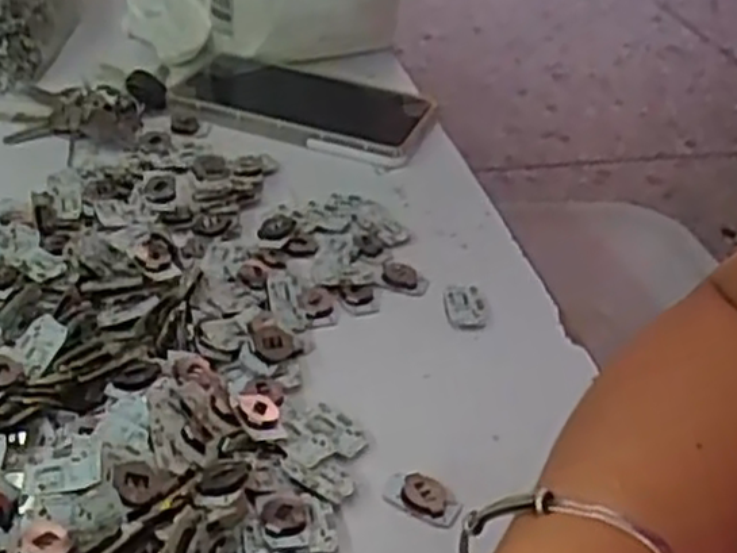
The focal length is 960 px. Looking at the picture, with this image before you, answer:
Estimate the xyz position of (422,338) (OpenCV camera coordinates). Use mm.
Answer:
(25, 30, 470)

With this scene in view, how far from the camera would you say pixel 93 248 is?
0.470m

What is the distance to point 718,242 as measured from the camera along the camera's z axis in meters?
1.950

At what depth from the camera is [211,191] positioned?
21.37 inches

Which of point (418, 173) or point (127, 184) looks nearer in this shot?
point (127, 184)

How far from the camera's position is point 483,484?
15.63 inches

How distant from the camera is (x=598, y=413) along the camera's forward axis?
0.363m

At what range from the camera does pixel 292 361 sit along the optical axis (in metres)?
0.435

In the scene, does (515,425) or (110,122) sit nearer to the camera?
(515,425)

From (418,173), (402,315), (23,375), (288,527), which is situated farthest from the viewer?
(418,173)

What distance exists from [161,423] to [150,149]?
0.239 meters

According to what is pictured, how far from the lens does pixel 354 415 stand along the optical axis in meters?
0.415

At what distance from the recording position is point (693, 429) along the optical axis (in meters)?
0.358

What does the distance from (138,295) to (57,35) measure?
1.056ft

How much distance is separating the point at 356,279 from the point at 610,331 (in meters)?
0.399

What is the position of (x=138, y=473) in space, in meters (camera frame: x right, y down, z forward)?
(-0.087, 0.075, 0.352)

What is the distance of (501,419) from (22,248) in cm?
24.8

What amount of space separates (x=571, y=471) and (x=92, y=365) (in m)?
0.200

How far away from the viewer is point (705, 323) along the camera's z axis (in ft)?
1.223

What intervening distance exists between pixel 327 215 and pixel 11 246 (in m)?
0.171

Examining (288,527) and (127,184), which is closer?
(288,527)

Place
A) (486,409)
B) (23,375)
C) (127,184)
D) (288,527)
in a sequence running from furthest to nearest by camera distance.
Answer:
(127,184)
(486,409)
(23,375)
(288,527)

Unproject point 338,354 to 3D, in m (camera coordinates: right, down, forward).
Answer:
(-0.015, 0.037, 0.452)
